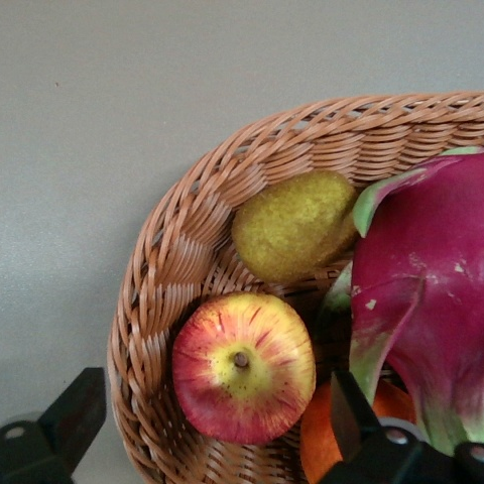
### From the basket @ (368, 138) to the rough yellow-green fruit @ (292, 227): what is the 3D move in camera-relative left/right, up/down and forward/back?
left: 4.0 cm, then down: 4.5 cm, then back: 1.4 cm

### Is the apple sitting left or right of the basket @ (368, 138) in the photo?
left

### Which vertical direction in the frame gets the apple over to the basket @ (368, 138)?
up

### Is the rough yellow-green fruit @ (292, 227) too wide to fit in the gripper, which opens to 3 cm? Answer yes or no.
yes

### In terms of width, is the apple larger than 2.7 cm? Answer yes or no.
yes

